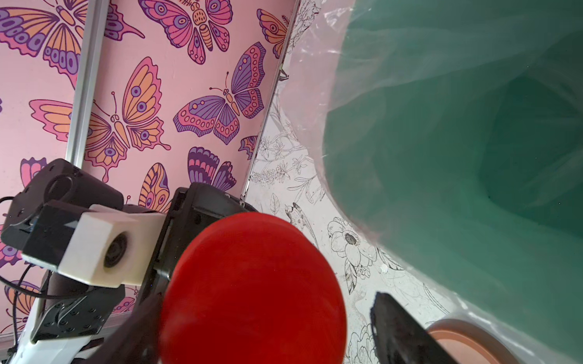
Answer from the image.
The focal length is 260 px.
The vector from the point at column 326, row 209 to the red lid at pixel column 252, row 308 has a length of 427mm.
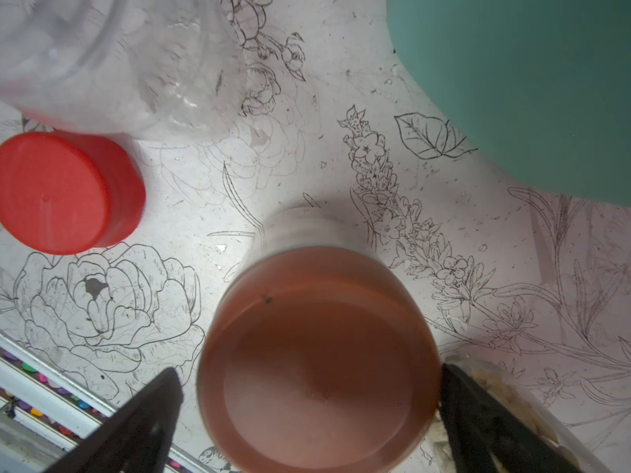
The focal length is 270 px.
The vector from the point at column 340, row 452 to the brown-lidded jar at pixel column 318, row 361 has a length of 36mm.
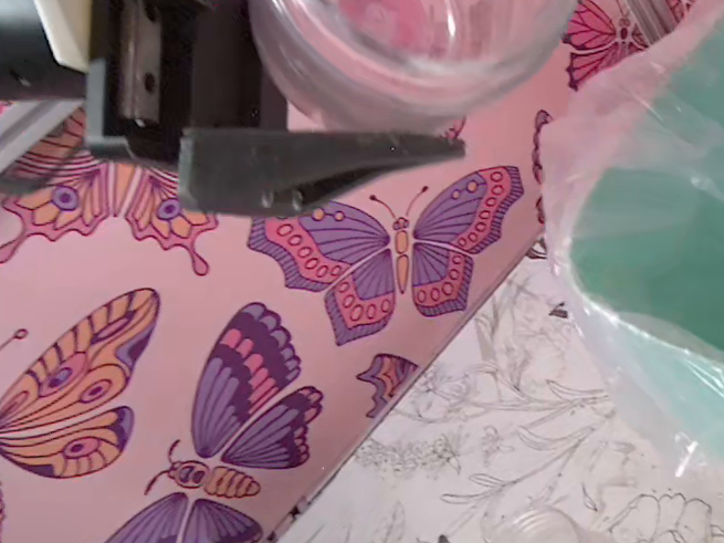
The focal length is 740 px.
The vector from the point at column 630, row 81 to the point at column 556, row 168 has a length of 54mm.
